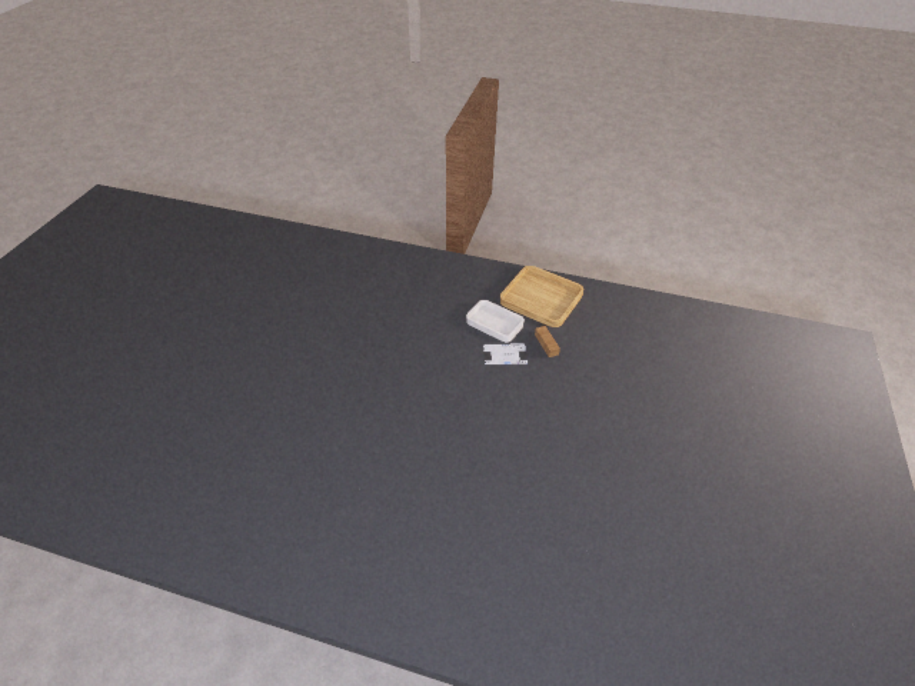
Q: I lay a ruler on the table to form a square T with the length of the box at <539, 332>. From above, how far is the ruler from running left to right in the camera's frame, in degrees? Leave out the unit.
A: 21
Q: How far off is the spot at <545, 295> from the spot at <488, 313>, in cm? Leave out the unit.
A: 14.4
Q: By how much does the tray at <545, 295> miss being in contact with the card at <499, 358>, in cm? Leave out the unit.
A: 7.6
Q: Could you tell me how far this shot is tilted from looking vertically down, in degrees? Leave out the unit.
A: 43
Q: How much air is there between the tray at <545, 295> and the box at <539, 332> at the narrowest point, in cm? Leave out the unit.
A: 2.3
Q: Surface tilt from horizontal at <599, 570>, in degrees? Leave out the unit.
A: 0
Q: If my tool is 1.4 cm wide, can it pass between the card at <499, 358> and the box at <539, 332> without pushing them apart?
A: yes
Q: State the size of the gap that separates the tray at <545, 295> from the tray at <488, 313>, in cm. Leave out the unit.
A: 1.9
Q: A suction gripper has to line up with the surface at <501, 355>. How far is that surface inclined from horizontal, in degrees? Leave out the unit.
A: 0
